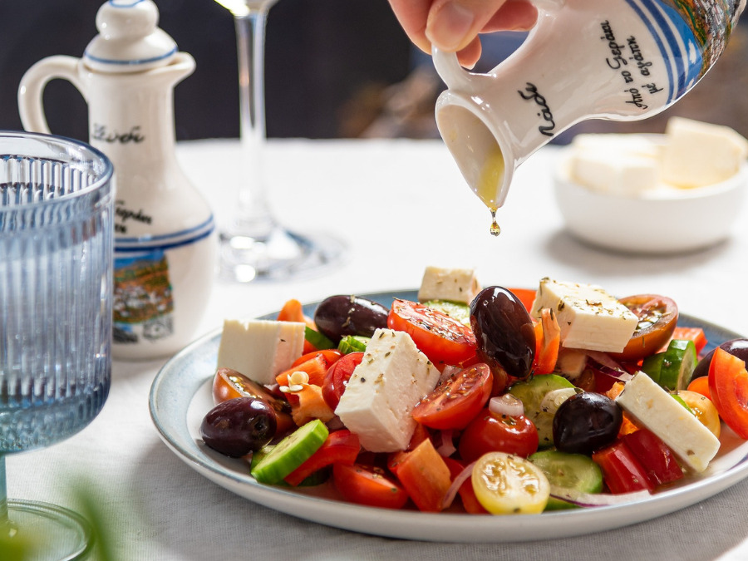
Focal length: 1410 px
**The white bowl located at (652,214) — depth?**
81.8 cm

**The cherry tomato half located at (433,332) — depth?**
58.9 cm

**The red onion slice located at (597,497) — depth?**
51.7 cm

**The blue rimmed plate — depth?**
50.4 cm

**The feta cheese cube located at (386,391) — depth?**
53.7 cm

**What's the grasp width for the feta cheese cube located at (386,391)?**
2.8 cm

**So how long's the cherry tomato half located at (433,332)?**
4.0 cm

